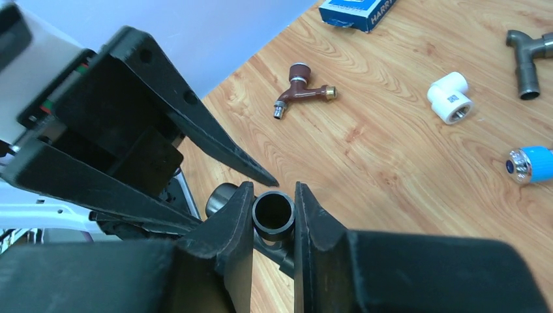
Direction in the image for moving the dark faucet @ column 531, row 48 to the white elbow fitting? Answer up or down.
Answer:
Down
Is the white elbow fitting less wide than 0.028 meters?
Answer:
Nope
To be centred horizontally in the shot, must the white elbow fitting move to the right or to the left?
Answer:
Left
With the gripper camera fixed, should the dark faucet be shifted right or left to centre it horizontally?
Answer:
Left
